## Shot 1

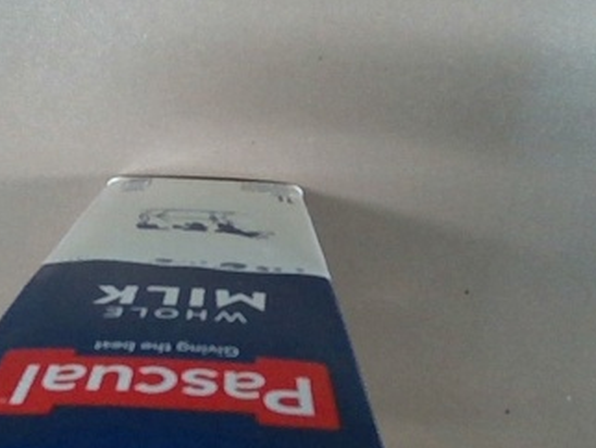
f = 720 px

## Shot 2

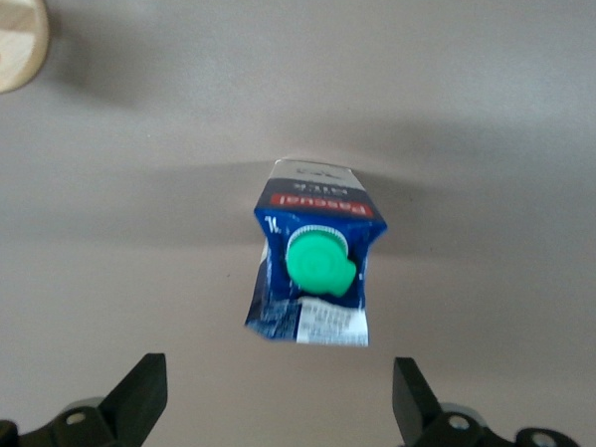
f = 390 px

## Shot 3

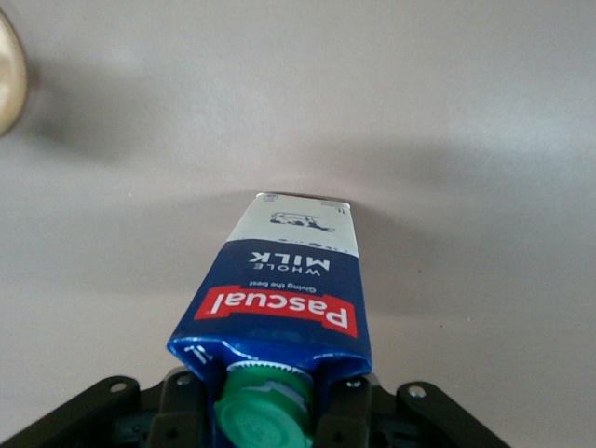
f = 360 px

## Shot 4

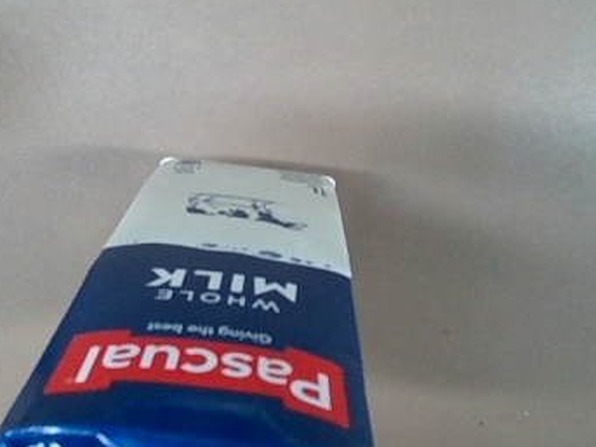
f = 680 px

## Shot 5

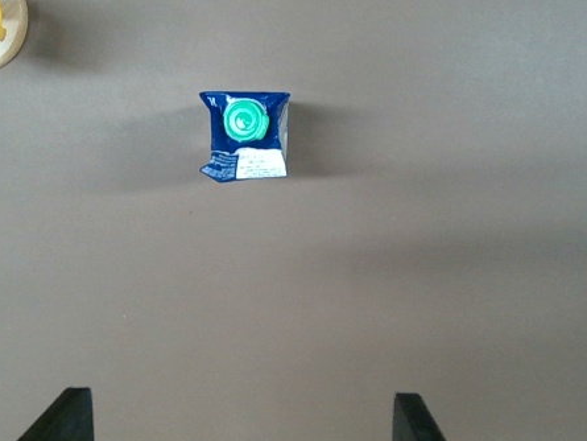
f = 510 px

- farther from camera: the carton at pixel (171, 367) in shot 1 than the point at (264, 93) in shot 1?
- No
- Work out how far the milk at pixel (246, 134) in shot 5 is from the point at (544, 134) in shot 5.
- Approx. 15.3 inches
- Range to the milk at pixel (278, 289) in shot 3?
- Approx. 5.1 inches
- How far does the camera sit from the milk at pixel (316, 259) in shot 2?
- Approx. 7.6 inches
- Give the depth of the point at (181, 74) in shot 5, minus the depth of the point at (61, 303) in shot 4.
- 8.2 inches
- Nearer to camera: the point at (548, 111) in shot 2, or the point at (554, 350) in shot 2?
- The point at (548, 111) in shot 2
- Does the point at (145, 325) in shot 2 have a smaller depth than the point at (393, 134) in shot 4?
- No
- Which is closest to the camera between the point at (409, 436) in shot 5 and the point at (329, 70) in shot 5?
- The point at (409, 436) in shot 5
